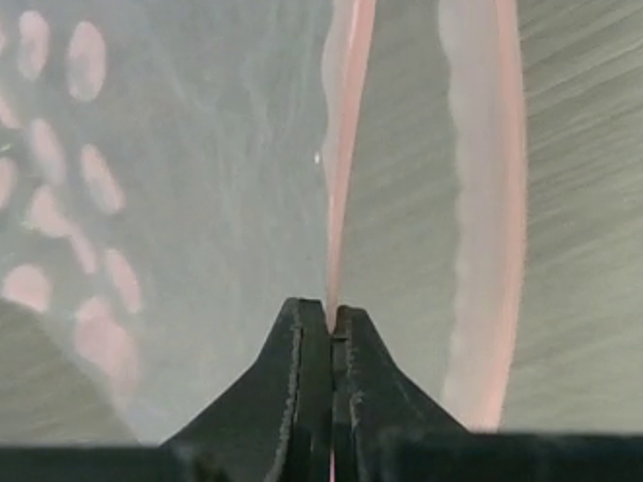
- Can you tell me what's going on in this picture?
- A dark gripper is pinching the pink edge of a translucent plastic bag with pink spots, above a greyish surface with a streaky grain.
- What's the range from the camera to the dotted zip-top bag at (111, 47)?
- Roughly 35.3 cm.
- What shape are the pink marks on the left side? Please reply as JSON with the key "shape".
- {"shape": "oval"}
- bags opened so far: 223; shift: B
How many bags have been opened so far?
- So far, 223 bags have been opened.
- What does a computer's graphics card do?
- A graphics card processes and produces the images shown on a computer's screen.
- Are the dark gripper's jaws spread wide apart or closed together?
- The jaws are closed together, pinching a pink edge between them.
